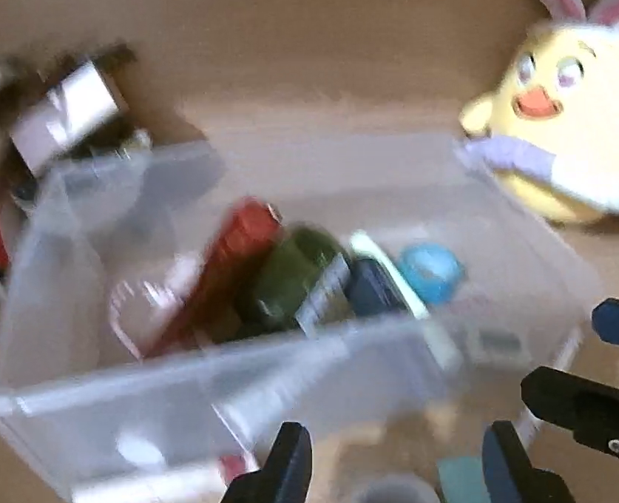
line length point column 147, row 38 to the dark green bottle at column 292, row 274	23 cm
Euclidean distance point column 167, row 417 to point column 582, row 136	32 cm
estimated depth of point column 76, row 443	14 cm
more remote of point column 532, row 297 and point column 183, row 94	Point column 183, row 94
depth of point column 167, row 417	15 cm
